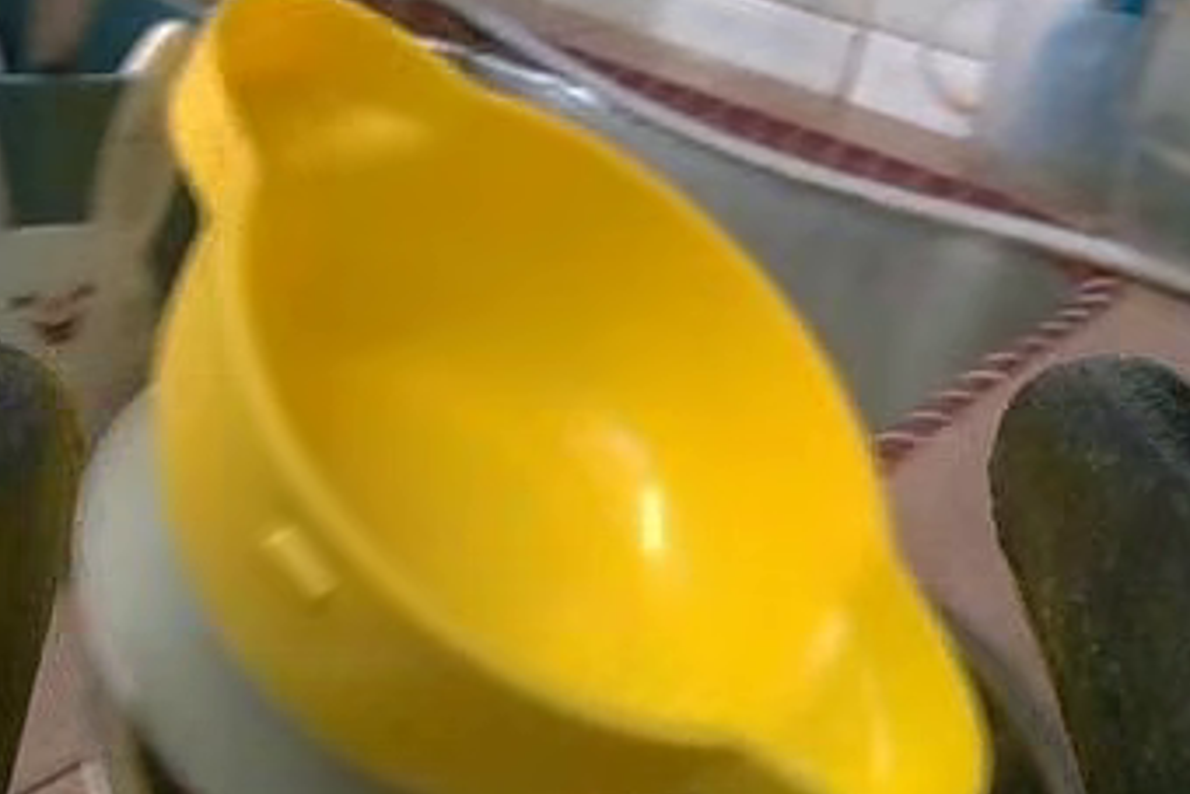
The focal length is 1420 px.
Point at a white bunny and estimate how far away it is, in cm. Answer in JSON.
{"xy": [64, 292], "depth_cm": 23.2}
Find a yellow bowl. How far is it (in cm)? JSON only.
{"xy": [530, 501], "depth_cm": 22.4}
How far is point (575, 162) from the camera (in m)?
0.230
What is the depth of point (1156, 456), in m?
0.081
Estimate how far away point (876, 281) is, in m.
0.571
